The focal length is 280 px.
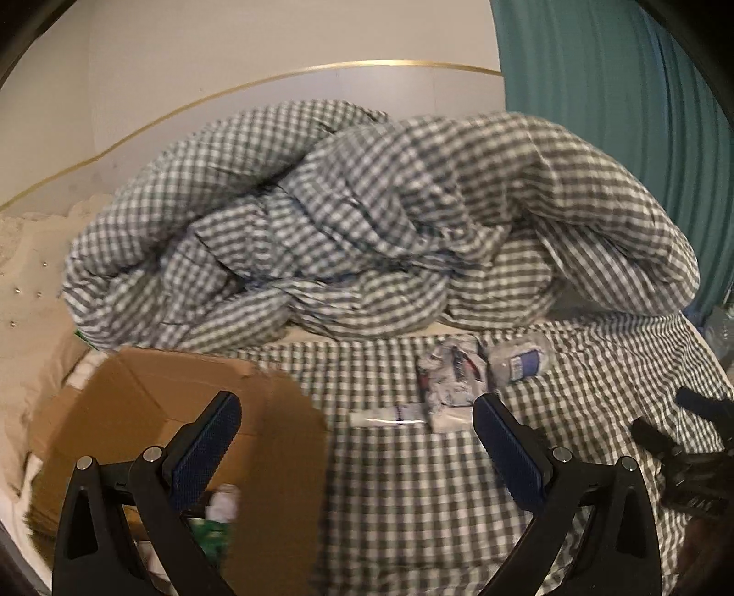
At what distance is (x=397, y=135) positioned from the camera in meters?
0.30

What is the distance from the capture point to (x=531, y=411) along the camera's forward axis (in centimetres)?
30.6

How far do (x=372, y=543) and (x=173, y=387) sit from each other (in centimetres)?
28.4

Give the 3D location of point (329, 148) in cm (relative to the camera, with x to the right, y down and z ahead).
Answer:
(-4.2, -25.4, 38.1)

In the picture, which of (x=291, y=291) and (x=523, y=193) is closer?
(x=523, y=193)

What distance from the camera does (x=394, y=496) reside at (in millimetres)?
254

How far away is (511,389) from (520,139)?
32.4cm

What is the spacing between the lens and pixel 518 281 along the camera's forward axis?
0.39 m

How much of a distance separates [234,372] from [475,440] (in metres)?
0.28

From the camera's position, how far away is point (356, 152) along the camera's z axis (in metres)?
0.33

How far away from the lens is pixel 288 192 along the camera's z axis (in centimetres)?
41.9

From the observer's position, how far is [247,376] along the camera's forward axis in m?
0.24

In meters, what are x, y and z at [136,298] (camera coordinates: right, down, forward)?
(-0.337, -0.024, 0.336)

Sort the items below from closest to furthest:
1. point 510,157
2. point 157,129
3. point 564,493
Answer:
point 564,493 → point 510,157 → point 157,129

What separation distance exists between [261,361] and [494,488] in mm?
373

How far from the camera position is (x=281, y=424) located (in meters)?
0.21

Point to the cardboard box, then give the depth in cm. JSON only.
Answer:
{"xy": [152, 404], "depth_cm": 30.9}

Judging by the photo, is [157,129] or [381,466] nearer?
[381,466]
